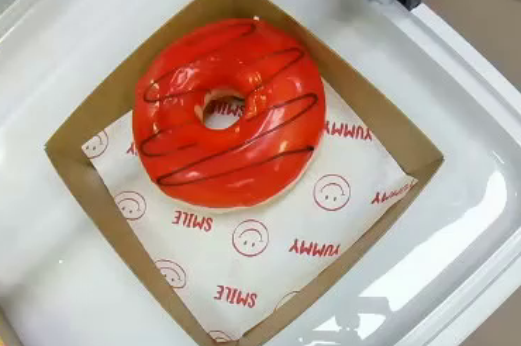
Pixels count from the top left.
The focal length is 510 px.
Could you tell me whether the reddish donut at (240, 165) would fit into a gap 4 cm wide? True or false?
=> false
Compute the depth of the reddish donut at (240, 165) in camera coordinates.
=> 21.8 cm
